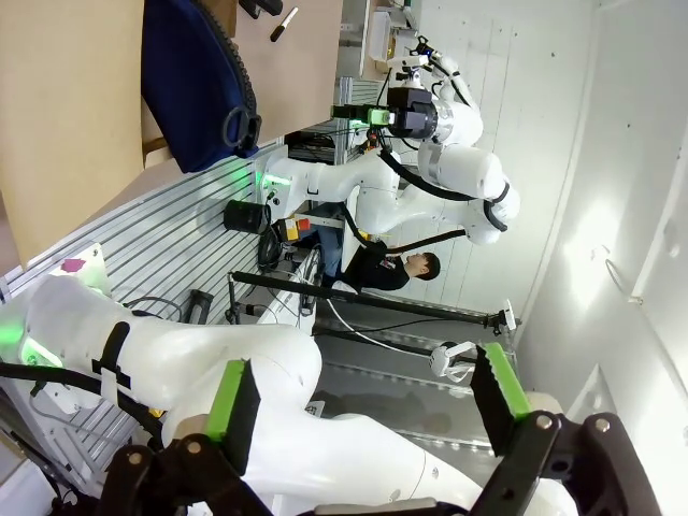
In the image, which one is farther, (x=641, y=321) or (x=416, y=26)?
(x=416, y=26)

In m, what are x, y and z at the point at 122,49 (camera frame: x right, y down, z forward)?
(-0.175, -0.168, 0.237)

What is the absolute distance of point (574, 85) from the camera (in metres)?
2.717

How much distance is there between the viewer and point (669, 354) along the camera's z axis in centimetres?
142.7

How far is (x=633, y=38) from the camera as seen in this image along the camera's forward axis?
187.9 cm

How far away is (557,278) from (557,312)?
31.7cm

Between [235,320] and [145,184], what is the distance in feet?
1.691

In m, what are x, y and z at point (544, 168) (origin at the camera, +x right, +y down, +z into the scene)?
(1.772, -0.861, 3.107)

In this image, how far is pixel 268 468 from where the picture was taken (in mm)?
308

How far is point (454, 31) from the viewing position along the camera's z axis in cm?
287.3

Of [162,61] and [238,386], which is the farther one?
[162,61]

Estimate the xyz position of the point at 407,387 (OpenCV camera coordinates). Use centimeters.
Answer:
(53.8, 106.5, 324.8)

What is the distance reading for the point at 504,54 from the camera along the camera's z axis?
2.821 metres

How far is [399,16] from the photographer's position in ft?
6.610

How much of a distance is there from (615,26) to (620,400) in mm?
2754

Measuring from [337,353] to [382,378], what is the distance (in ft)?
1.638

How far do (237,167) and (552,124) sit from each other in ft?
9.924

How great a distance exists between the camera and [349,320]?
3867mm

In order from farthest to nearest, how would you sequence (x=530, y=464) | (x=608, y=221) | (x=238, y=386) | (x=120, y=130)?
(x=608, y=221) → (x=120, y=130) → (x=238, y=386) → (x=530, y=464)

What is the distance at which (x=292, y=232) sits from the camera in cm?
124.3

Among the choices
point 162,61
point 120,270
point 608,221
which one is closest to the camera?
point 162,61

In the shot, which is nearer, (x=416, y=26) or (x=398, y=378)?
(x=416, y=26)

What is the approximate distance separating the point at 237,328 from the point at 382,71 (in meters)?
2.088
